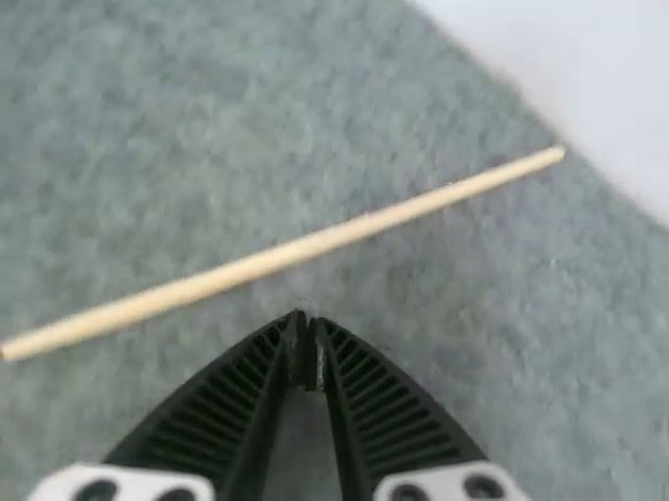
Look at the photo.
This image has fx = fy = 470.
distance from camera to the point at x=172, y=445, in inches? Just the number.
3.3
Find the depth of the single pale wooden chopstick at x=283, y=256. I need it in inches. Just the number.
6.1
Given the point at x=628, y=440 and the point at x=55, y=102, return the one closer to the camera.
point at x=55, y=102
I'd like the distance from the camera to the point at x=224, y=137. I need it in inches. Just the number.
6.4
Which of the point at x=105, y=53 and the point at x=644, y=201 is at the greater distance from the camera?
point at x=644, y=201
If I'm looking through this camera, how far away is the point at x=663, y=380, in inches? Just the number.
7.8
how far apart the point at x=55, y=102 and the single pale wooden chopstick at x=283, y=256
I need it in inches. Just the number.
3.3
